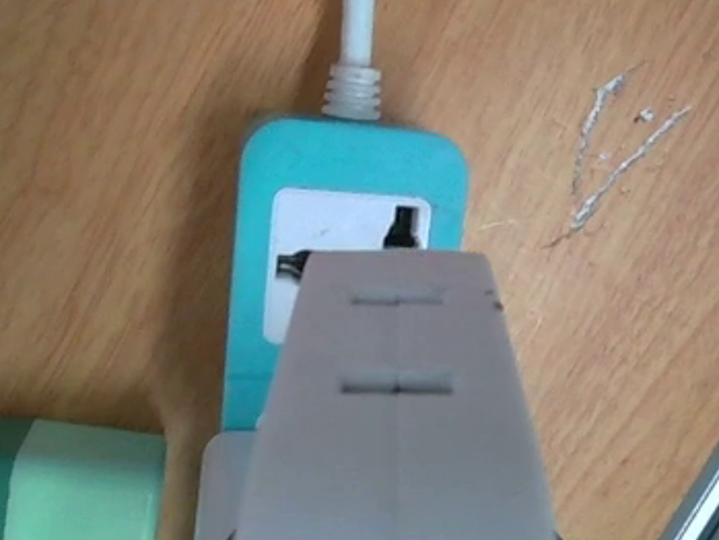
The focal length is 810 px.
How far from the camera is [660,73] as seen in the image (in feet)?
0.668

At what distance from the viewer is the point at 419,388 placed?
0.065 metres

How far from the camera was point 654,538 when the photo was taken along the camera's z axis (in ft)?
0.773

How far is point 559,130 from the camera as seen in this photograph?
203mm

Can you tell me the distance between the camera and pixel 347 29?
17.8 centimetres

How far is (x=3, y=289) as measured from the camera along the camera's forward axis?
19.2 cm

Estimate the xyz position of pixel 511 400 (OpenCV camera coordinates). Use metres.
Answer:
(0.012, 0.010, 0.062)

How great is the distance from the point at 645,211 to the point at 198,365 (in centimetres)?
12.3

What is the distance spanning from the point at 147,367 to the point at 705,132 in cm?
15.7

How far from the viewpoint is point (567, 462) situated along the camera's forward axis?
226 mm

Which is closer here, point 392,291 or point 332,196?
point 392,291

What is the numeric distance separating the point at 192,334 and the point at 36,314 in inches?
1.45

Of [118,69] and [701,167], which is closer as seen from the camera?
[118,69]

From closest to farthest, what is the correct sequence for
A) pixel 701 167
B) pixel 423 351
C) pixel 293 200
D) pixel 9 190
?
1. pixel 423 351
2. pixel 293 200
3. pixel 9 190
4. pixel 701 167

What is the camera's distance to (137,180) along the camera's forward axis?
191 mm

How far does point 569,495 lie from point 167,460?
111 millimetres

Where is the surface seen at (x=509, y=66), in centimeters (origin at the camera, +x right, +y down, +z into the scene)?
(3.8, -5.1, 19.8)
